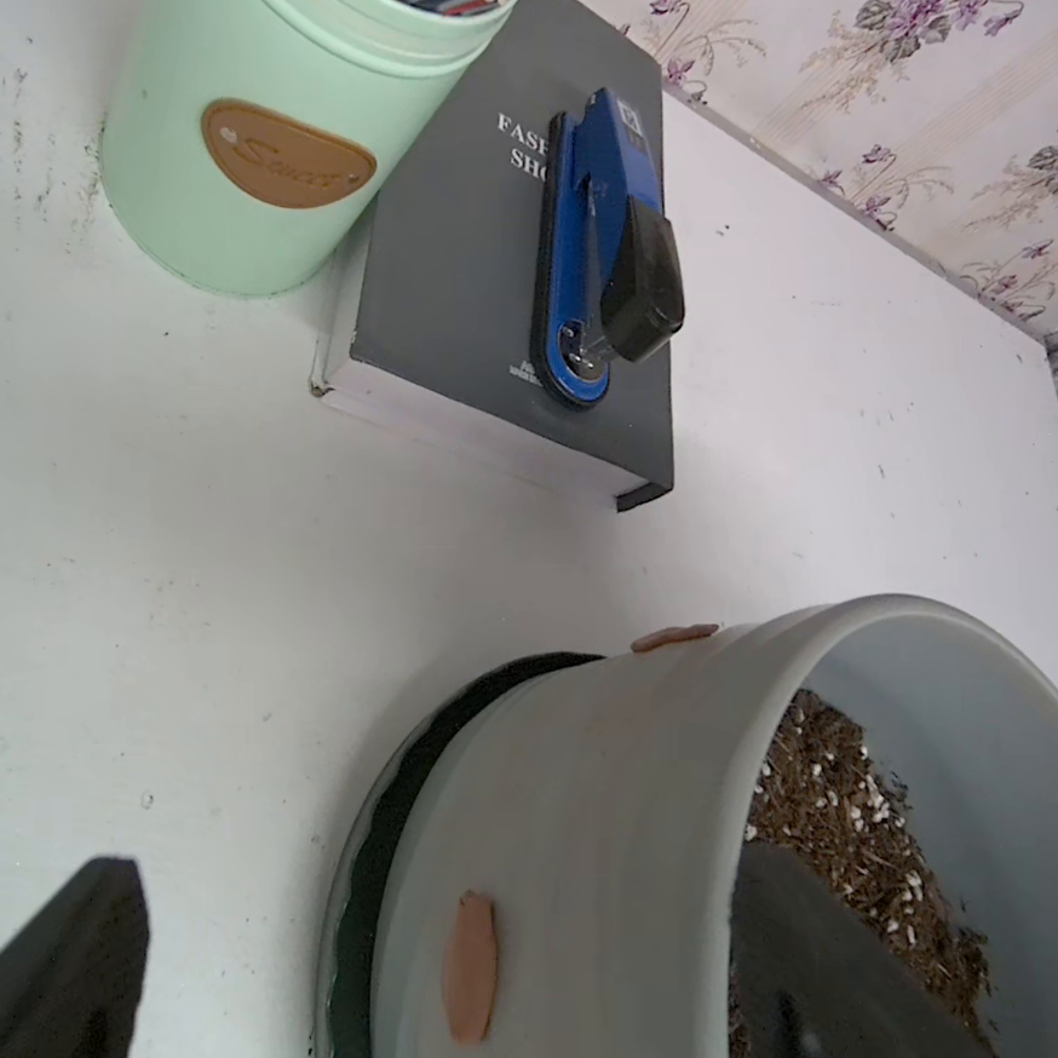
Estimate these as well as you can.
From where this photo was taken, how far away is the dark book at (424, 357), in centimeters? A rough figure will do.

around 33 centimeters

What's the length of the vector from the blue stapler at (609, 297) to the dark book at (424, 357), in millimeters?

around 81 millimeters

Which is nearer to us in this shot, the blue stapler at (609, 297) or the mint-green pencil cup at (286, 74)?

the mint-green pencil cup

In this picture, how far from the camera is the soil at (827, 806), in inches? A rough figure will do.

around 11 inches

